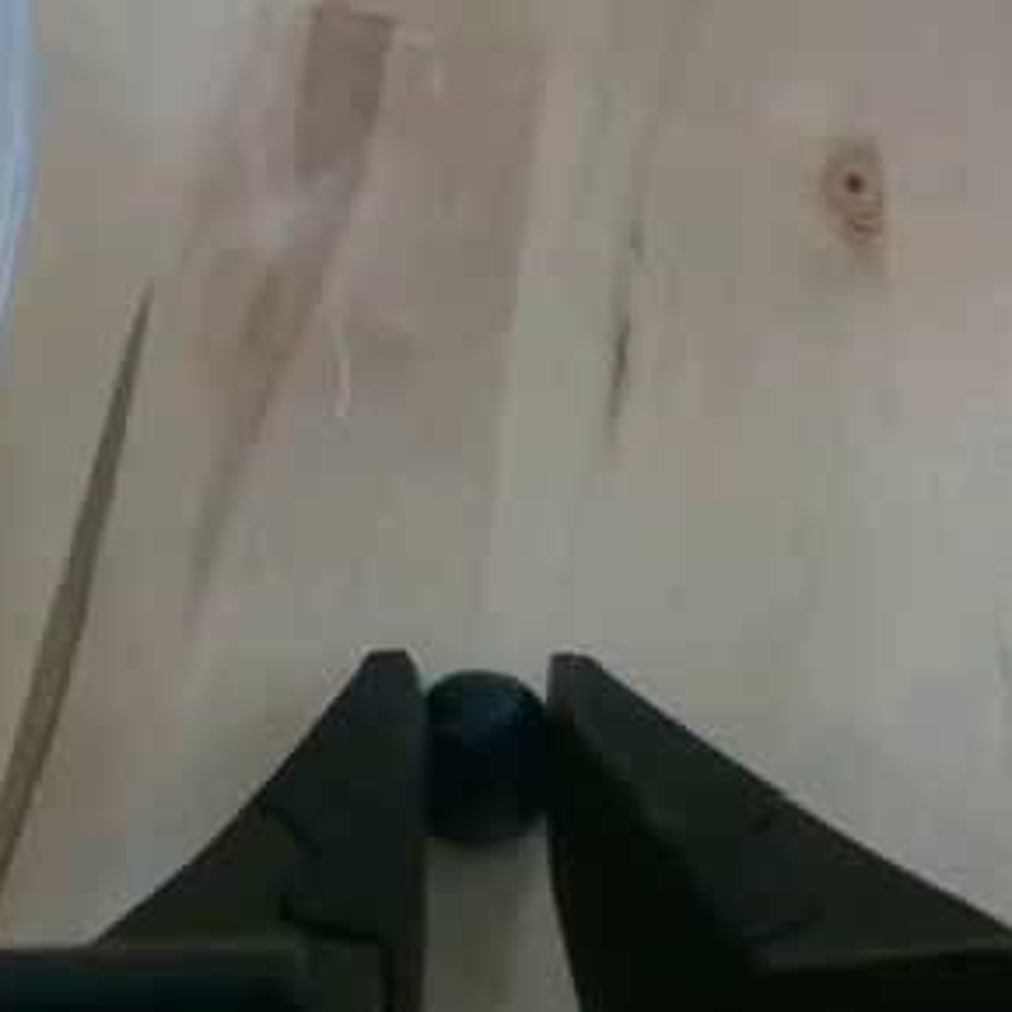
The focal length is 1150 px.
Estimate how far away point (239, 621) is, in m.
0.119
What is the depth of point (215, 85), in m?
0.148
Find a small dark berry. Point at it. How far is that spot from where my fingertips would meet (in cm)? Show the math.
Where the fingertips would meet: pixel (509, 708), depth ≈ 10.9 cm
Small dark berry: pixel (481, 754), depth ≈ 10.5 cm
Ahead = object depth − fingertip depth = 10.5 − 10.9 = -0.4 cm
Right of the fingertips ≈ -0.3 cm
Down from the fingertips ≈ 0.4 cm
Distance = √(ahead² + right² + down²) = √((-0.4)² + (-0.3)² + 0.4²) = 0.6 cm
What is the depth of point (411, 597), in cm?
12.1
